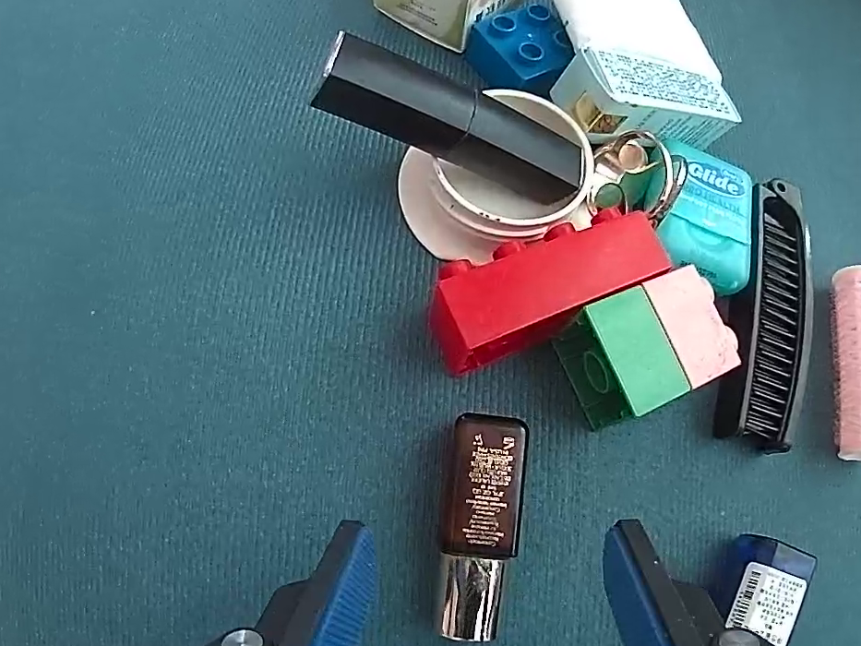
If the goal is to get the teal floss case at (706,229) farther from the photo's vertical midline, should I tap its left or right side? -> left
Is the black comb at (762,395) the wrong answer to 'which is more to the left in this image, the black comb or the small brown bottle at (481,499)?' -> yes
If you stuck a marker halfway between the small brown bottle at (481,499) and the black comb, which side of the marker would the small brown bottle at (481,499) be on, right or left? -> left
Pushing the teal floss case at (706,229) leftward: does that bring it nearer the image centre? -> yes
